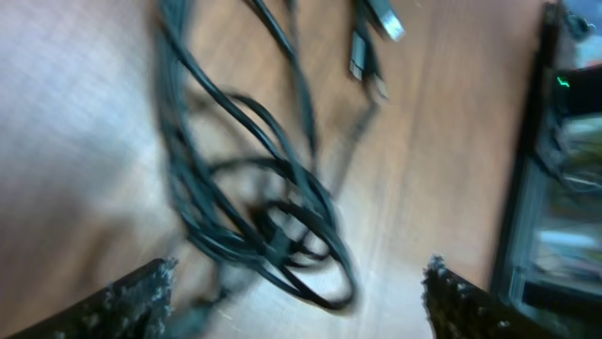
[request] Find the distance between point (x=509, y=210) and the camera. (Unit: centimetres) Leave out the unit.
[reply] 35.3
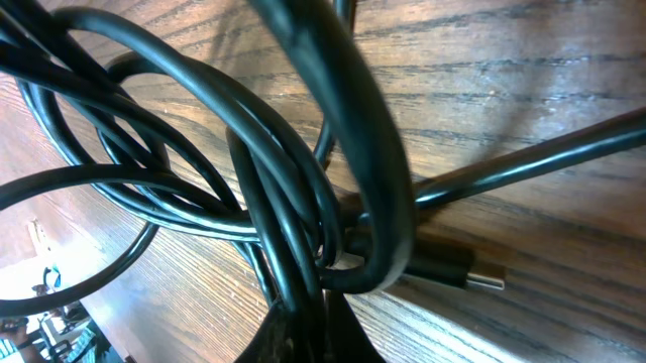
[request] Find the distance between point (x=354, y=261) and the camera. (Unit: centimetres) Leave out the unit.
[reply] 9.7
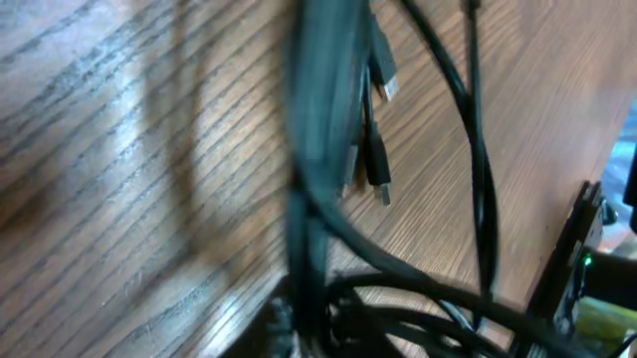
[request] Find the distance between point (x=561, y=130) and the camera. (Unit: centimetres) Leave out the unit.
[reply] 40.8
